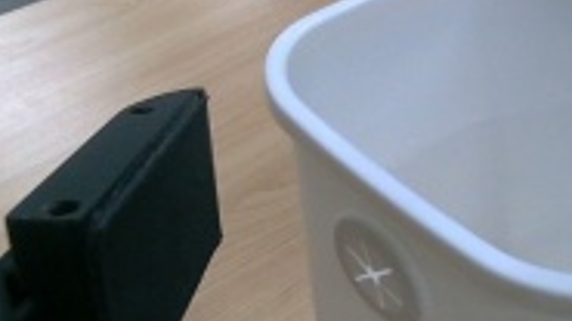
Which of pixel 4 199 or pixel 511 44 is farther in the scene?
pixel 4 199

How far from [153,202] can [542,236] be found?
0.226 m

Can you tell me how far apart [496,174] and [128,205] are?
0.218 metres

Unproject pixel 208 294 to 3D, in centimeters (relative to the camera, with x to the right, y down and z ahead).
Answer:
(-3.4, 6.2, 32.1)

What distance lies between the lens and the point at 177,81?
446mm

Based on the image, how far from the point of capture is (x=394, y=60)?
224mm

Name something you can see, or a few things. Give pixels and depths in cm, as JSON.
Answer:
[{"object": "grey cross sticker", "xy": [375, 276], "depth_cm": 17.2}]

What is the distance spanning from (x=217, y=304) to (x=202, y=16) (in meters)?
0.253

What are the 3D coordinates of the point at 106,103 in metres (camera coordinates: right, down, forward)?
(-0.105, -0.035, 0.432)

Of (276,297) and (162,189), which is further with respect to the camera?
(276,297)

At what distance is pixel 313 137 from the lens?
15.9cm

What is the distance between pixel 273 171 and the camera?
0.378 metres

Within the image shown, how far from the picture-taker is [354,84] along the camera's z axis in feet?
0.710

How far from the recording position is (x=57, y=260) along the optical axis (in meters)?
0.076

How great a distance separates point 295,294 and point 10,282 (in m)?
0.245

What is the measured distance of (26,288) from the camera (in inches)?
3.09

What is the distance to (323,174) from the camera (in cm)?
17.2

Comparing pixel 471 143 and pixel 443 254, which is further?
pixel 471 143
